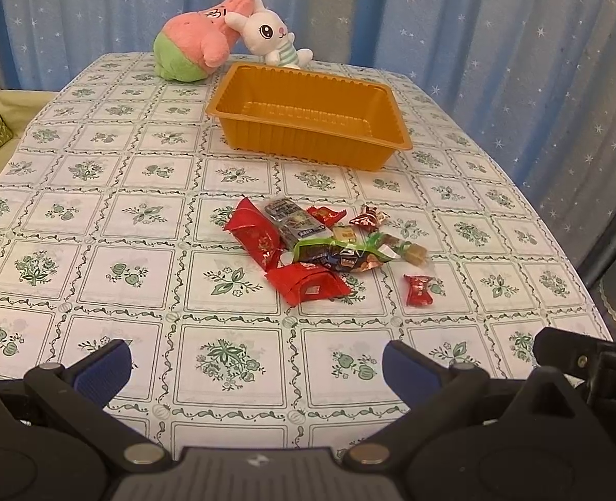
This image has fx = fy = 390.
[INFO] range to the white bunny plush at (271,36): 655 millimeters
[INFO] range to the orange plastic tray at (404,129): 509 millimeters
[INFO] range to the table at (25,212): 358 millimeters
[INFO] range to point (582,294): 425 millimeters
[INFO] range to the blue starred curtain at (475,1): 817 millimeters
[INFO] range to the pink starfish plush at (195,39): 597 millimeters
